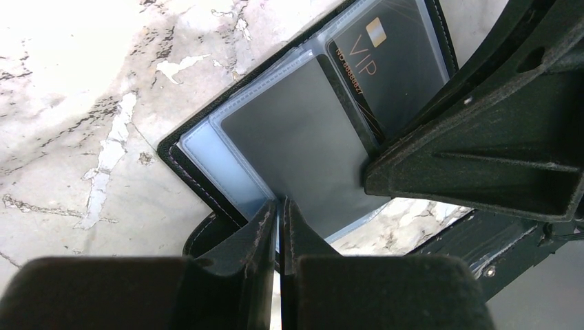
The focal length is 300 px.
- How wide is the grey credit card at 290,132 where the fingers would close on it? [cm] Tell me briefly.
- Close to 5.2 cm.
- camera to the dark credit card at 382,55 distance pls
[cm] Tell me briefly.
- Its depth is about 14.5 cm.
